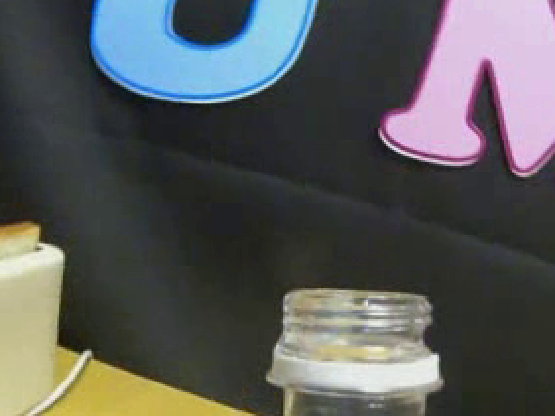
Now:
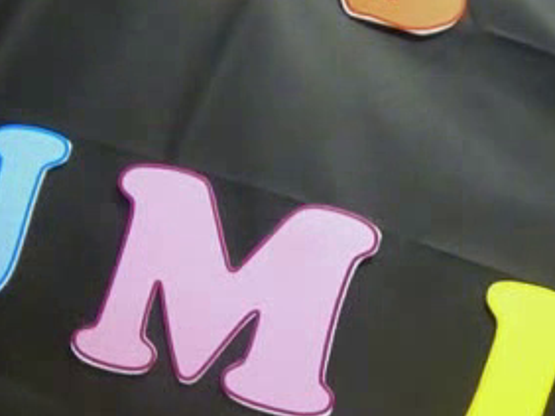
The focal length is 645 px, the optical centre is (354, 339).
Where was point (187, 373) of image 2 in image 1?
[523, 164]
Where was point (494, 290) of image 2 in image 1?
out of view
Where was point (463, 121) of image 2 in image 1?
out of view
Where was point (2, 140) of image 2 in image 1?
out of view
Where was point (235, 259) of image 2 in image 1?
out of view
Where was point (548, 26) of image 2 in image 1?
out of view
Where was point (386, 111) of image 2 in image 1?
out of view
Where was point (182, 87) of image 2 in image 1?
out of view
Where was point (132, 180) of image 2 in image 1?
out of view
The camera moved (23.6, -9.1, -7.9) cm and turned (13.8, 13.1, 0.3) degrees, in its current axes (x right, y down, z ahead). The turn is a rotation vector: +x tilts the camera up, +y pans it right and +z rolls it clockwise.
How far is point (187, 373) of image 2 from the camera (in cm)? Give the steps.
Same point in image 1: (523, 164)
Lens distortion: too large to triangulate
Depth by eye ~ 78.2 cm
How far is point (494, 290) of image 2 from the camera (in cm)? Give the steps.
Same point in image 1: out of view, so can't triangulate
Depth by eye ~ 82.2 cm
